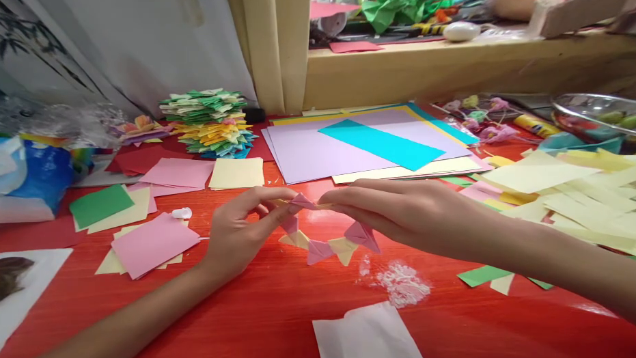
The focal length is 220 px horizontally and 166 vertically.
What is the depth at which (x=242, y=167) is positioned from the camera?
13.37 inches

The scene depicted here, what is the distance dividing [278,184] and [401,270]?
0.21 metres

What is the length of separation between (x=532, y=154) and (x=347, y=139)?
256 millimetres

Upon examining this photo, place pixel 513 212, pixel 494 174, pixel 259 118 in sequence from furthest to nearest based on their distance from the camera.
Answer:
1. pixel 259 118
2. pixel 494 174
3. pixel 513 212

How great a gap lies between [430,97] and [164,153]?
0.58 metres

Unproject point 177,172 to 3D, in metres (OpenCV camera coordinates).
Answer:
(-0.221, -0.015, 0.321)

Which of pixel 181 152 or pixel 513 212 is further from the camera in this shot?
pixel 181 152

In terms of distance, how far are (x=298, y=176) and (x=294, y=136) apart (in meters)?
0.14

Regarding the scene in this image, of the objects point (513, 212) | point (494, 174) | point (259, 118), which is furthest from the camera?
point (259, 118)

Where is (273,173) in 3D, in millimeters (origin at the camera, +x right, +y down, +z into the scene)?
(-70, -11, 341)

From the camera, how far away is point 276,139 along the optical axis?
41.2 cm

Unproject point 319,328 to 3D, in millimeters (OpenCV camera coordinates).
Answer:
(2, 165, 159)

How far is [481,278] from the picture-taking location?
0.21 meters

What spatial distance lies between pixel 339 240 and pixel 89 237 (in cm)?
31.1

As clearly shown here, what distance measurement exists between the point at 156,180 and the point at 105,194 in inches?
3.01

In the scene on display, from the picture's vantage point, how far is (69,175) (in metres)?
0.28

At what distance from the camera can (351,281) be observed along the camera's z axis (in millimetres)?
201

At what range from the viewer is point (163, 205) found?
27.3 cm

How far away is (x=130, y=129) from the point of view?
37.7 cm

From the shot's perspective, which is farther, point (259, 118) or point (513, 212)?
point (259, 118)

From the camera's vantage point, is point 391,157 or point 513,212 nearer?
point 513,212

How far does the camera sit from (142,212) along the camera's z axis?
0.26 meters

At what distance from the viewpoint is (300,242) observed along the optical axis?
212mm
